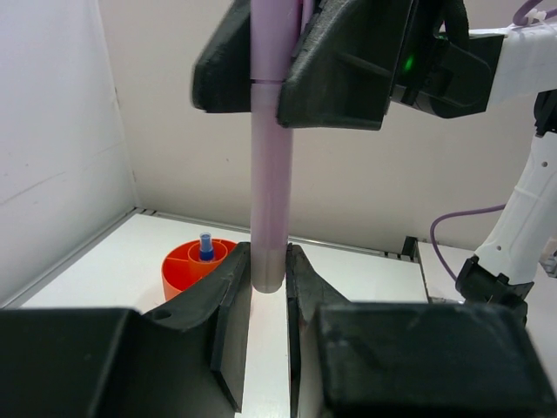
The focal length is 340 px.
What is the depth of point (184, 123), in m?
0.82
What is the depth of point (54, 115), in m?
0.66
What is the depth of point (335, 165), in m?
0.79
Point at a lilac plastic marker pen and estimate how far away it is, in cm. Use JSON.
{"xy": [275, 17], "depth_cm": 9.6}
